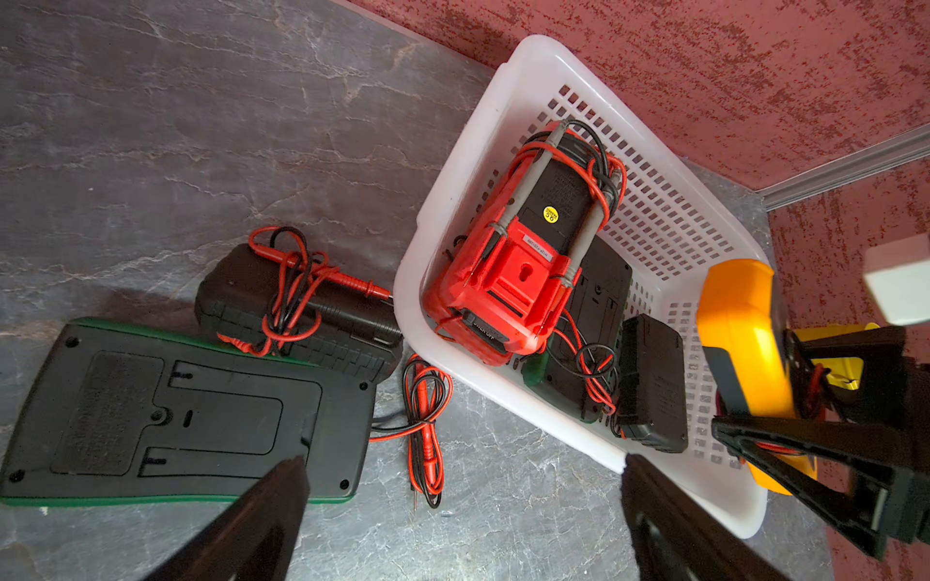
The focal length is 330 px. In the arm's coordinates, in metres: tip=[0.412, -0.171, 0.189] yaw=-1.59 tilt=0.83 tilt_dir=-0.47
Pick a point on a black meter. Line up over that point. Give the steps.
Black meter: at (351, 314)
Going straight down, the gripper lands at: (372, 420)
Error right in the picture ≈ -0.021 m
Error up in the picture ≈ 0.061 m
Picture right, in the arm's axes = (cos(yaw), sin(yaw)) = (cos(-1.59), sin(-1.59)) = (-0.019, -1.000)
Picture up, in the arm's axes = (-sin(yaw), cos(yaw)) = (1.000, -0.019)
Move = error right · picture right + error up · picture up = -0.021 · (-0.019, -1.000) + 0.061 · (1.000, -0.019) = (0.061, 0.020) m
New position = tip + move = (0.412, -0.171) + (0.061, 0.020) = (0.473, -0.151) m
Distance to move = √(0.061² + 0.020²) = 0.064 m
Lined up before moving (within 0.02 m)? 0.064 ≥ 0.02, so no
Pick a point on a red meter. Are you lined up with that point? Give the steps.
Red meter: at (507, 281)
Going straight down, the gripper lands at: (372, 420)
Error right in the picture ≈ 0.068 m
Error up in the picture ≈ 0.081 m
Picture right, in the arm's axes = (cos(yaw), sin(yaw)) = (cos(-1.59), sin(-1.59)) = (-0.019, -1.000)
Picture up, in the arm's axes = (-sin(yaw), cos(yaw)) = (1.000, -0.019)
Move = error right · picture right + error up · picture up = 0.068 · (-0.019, -1.000) + 0.081 · (1.000, -0.019) = (0.080, -0.070) m
New position = tip + move = (0.412, -0.171) + (0.080, -0.070) = (0.492, -0.241) m
Distance to move = √(0.080² + (-0.070)²) = 0.106 m
Lined up (within 0.02 m)? 0.106 ≥ 0.02, so no
